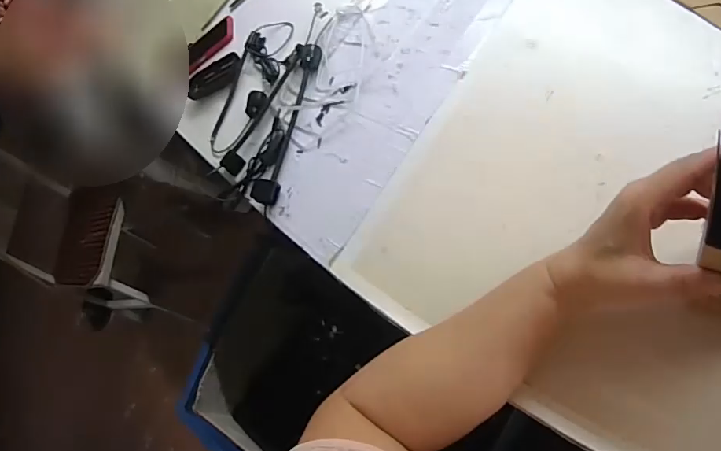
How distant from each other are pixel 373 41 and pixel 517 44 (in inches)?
7.78

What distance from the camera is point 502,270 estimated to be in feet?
1.238

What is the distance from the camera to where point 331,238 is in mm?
497

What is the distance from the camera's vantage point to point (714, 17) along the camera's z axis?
340 millimetres

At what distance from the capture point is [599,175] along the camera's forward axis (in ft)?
1.185

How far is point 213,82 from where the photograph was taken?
754 mm

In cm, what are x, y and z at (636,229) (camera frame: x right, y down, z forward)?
(15.1, 0.6, 23.9)

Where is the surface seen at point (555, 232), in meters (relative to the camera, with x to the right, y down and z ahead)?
(0.150, 0.008, 0.358)

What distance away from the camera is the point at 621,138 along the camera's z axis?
0.362 meters

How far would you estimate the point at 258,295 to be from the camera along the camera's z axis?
1.101 m

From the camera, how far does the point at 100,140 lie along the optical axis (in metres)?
1.524

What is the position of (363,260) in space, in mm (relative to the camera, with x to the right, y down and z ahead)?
(2, 33, 462)

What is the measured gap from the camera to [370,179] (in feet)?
1.631
